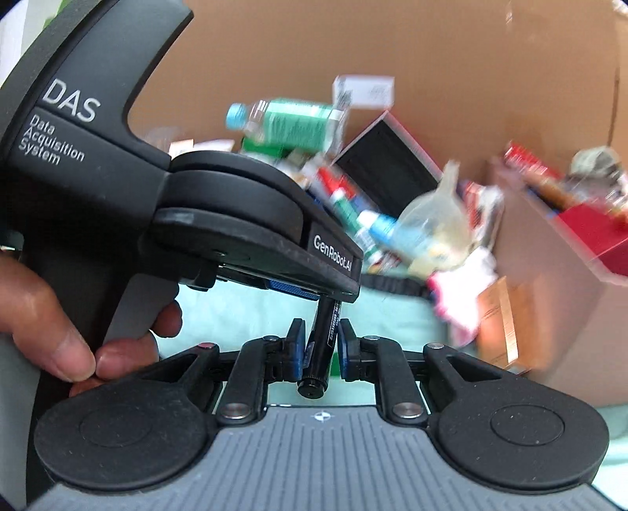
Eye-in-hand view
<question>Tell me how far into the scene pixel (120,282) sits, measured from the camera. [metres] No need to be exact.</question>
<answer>0.07 m</answer>
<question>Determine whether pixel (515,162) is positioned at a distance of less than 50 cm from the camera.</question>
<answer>Yep</answer>
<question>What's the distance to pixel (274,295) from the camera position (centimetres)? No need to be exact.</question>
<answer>27 cm</answer>
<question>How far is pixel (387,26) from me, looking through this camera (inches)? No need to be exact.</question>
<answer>11 in</answer>
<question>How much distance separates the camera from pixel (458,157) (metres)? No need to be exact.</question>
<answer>0.36 m</answer>
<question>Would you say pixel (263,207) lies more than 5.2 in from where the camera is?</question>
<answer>Nope</answer>
